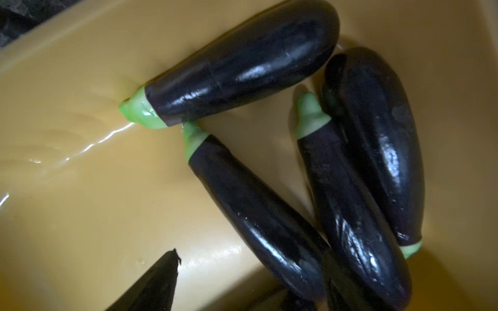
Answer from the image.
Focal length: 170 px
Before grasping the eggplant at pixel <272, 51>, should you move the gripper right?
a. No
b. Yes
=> b
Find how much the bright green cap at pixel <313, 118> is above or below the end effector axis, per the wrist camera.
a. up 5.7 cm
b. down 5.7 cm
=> a
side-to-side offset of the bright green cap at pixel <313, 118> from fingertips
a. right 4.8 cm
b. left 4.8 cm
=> a
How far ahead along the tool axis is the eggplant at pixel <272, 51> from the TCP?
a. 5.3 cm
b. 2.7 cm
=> a
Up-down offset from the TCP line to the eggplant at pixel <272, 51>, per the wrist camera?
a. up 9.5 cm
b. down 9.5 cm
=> a
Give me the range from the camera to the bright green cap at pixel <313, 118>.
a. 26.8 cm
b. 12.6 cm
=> b
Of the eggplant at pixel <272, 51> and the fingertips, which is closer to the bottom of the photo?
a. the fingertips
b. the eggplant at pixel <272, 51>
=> a
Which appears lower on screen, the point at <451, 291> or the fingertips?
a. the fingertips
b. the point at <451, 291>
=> b
